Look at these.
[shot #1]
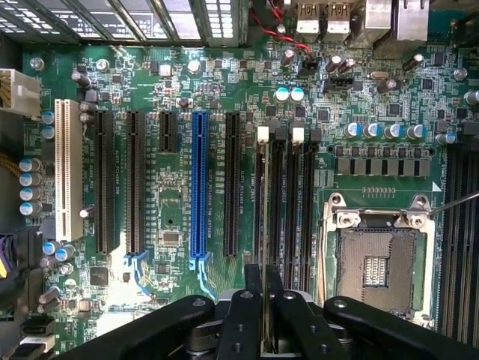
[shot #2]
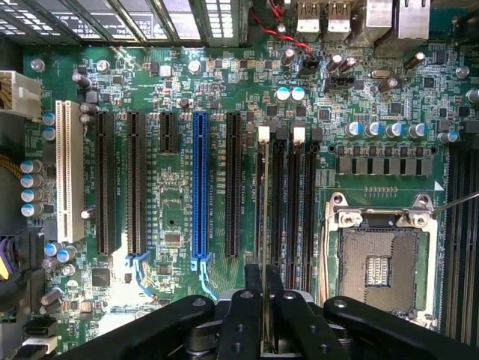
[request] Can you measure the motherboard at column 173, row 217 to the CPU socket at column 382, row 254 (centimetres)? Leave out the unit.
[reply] 13.8
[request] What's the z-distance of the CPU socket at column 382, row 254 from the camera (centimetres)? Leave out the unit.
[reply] 19.0
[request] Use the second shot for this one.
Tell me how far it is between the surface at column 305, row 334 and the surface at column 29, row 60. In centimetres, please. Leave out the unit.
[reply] 22.2
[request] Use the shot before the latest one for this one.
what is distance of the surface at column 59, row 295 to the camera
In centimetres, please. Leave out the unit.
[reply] 19.5
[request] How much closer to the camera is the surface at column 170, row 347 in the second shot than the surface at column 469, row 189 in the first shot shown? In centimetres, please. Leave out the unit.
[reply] 9.8
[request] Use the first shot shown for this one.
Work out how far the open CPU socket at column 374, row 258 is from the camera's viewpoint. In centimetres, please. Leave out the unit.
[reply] 19.2
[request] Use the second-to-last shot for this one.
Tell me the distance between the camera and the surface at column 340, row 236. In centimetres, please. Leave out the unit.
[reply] 19.0
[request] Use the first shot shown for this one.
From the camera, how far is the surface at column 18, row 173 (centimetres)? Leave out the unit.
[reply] 18.8
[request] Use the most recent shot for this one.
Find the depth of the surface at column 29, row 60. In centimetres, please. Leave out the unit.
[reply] 18.7
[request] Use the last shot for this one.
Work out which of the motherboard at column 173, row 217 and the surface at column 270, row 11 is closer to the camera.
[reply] surface at column 270, row 11
